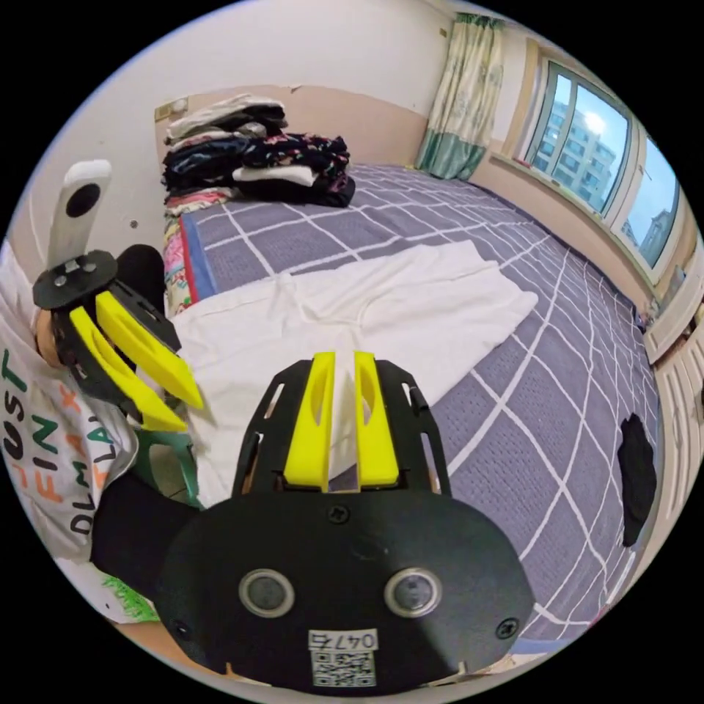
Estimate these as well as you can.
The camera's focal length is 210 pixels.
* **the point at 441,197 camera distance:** 100.9 centimetres
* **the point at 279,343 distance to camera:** 29.6 centimetres
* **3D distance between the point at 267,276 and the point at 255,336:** 17.6 centimetres
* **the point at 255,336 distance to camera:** 30.0 centimetres
